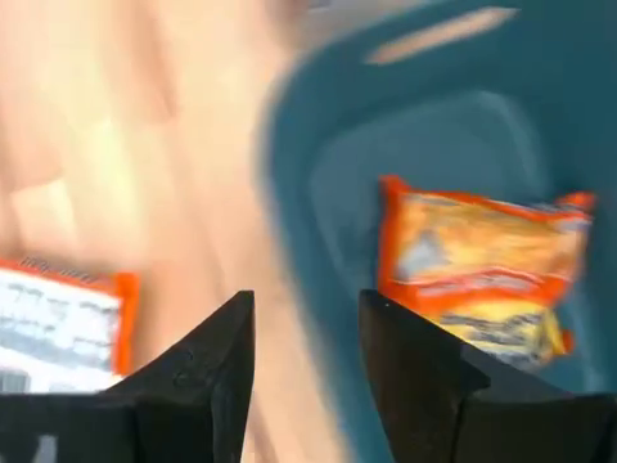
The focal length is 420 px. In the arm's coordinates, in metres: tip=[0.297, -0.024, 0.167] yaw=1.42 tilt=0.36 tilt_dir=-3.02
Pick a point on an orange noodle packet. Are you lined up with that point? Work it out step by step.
Orange noodle packet: at (481, 269)
Going straight down, the gripper lands at: (314, 256)
Offset right in the image: about 0.099 m
Offset up in the image: about -0.004 m
Image right, in the arm's axes = (cos(yaw), sin(yaw)) = (cos(1.42), sin(1.42)) = (0.150, 0.989)
Image up, in the arm's axes = (-sin(yaw), cos(yaw)) = (-0.989, 0.150)
Move = offset right * image right + offset up * image up = 0.099 * (0.150, 0.989) + (-0.004) * (-0.989, 0.150) = (0.019, 0.097) m
Target = tip + move = (0.297, -0.024) + (0.019, 0.097) = (0.316, 0.073) m
Length of the move = sqrt(0.019^2 + 0.097^2) = 0.099 m
Lined up (within 0.02 m)? 0.099 >= 0.02, so no
